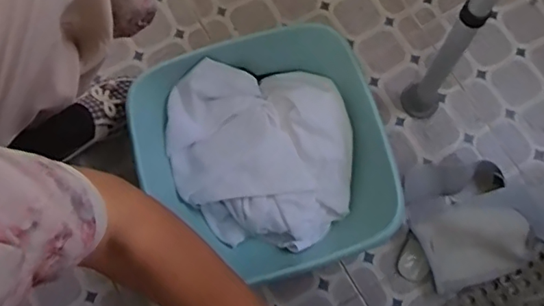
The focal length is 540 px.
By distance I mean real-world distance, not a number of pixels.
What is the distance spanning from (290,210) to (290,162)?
0.068 m

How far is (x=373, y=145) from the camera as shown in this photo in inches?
28.65

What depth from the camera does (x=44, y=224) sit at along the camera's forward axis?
0.300 meters

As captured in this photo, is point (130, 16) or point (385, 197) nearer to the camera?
point (130, 16)

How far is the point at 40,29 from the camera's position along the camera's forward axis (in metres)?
0.455

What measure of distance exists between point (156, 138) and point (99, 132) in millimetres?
88

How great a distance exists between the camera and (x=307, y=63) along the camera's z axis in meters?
0.774

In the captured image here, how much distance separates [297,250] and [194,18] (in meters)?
0.408

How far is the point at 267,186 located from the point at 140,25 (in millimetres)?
275

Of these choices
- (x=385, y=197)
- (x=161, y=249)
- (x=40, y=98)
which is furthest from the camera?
(x=385, y=197)

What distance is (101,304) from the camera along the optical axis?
79.4 cm

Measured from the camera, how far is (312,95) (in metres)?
0.756

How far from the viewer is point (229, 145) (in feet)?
2.516

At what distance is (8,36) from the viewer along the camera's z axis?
1.423 feet

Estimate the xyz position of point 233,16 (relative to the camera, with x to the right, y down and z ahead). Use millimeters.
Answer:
(-63, -224, 883)

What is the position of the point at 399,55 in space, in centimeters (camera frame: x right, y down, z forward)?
(20.1, -15.4, 84.6)

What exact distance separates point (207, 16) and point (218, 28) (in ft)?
0.088

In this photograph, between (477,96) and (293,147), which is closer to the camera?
(293,147)

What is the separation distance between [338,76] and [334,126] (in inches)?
2.79

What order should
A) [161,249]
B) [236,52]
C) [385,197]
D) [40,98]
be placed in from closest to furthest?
[161,249] → [40,98] → [385,197] → [236,52]

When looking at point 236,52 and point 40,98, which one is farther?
point 236,52

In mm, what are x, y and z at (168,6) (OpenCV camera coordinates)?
(-169, -238, 874)

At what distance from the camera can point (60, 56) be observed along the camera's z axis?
510mm
